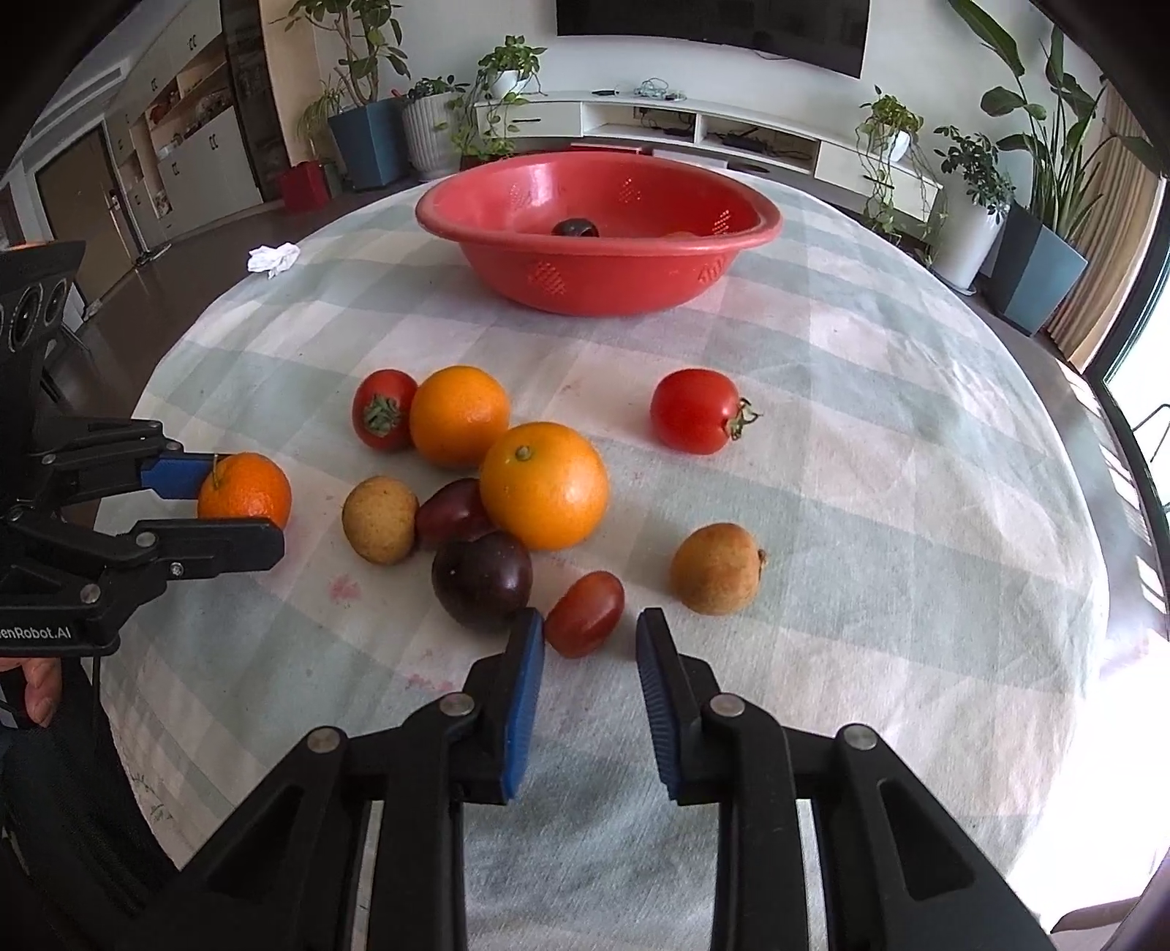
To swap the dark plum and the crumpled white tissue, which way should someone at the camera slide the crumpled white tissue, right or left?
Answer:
right
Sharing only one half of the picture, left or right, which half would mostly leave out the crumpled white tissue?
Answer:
right
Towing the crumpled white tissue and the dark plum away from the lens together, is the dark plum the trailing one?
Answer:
yes
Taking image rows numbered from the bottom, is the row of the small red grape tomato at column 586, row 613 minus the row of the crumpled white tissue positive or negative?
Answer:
negative
